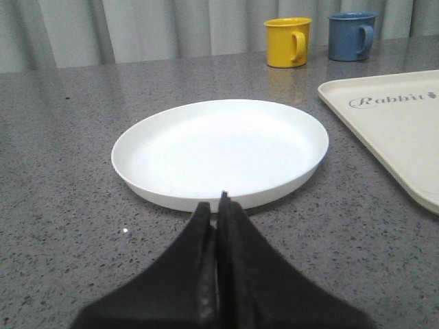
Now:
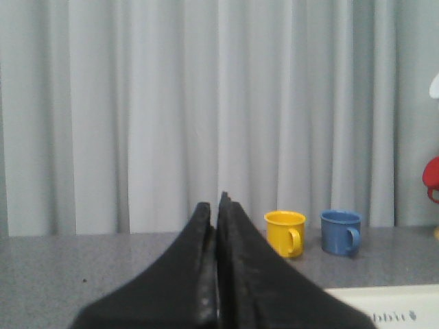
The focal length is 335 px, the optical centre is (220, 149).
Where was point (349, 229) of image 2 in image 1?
[362, 27]
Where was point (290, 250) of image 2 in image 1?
[293, 57]
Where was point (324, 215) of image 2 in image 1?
[332, 17]
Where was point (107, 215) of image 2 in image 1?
[86, 44]
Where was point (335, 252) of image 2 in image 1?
[344, 58]
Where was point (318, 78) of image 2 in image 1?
out of view
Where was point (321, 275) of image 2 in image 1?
[327, 76]
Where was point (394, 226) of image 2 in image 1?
[409, 36]
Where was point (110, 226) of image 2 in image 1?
[93, 57]
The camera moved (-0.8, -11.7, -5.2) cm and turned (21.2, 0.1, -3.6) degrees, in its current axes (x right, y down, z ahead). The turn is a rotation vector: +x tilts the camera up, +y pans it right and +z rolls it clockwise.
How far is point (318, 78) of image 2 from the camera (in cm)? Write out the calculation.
In image 1: out of view, so can't triangulate
Estimated depth ≈ 76.2 cm
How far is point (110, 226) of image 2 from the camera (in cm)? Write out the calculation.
In image 1: (93, 57)
Lens distortion: small
Without the rotation = (93, 57) rotated by (-21.2, -0.1, 3.6) degrees = (99, 176)
Parallax in y = 176 − 226 = -50 px
Pixels from centre = 176 − 149 = 27 px
Depth = (focal length × move down − pixels from centre × move ahead) ÷ parallax = (335 × (-11.7) − 27 × (-5.2)) ÷ (-50) = (-3919.5 − (-140.4)) ÷ (-50) = -3779.1 ÷ (-50) = 75.6 cm
